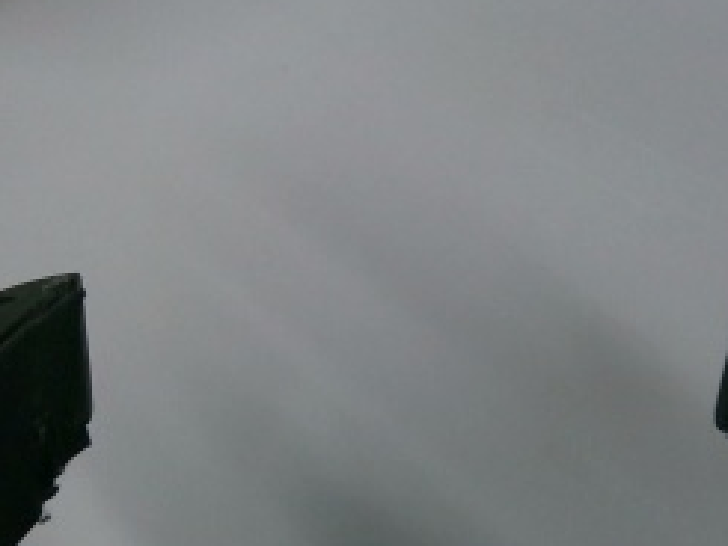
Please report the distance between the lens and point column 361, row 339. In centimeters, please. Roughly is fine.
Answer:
Approximately 17 cm
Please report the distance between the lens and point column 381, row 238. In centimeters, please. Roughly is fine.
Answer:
Approximately 18 cm
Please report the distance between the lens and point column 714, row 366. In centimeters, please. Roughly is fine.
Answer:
Approximately 16 cm
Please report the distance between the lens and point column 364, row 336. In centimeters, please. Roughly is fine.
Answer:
Approximately 17 cm
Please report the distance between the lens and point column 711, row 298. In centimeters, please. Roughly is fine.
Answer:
Approximately 17 cm
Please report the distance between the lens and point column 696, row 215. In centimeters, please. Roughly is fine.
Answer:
Approximately 18 cm
